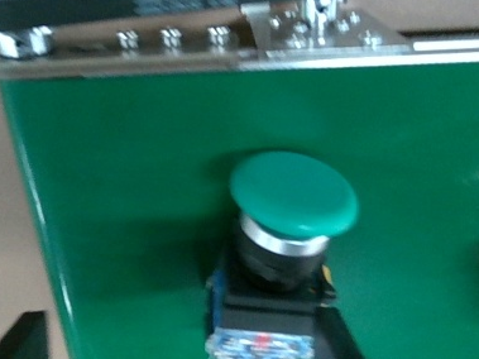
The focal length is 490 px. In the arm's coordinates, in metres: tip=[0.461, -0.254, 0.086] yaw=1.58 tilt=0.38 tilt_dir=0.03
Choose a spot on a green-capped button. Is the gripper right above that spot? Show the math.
Green-capped button: pixel (286, 245)
Going straight down, the gripper lands at: (185, 276)
Gap right in the image ≈ 0.033 m
Gap up in the image ≈ 0.030 m
Image right, in the arm's axes = (cos(yaw), sin(yaw)) = (cos(1.58), sin(1.58)) = (-0.009, 1.000)
Image up, in the arm's axes = (-sin(yaw), cos(yaw)) = (-1.000, -0.009)
Move = gap right × image right + gap up × image up = 0.033 × (-0.009, 1.000) + 0.030 × (-1.000, -0.009) = (-0.030, 0.033) m
New position = tip + move = (0.461, -0.254) + (-0.030, 0.033) = (0.431, -0.221) m
Distance to move = √((-0.030)² + 0.033²) = 0.045 m
Lined up (within 0.02 m)? 0.045 ≥ 0.02, so no
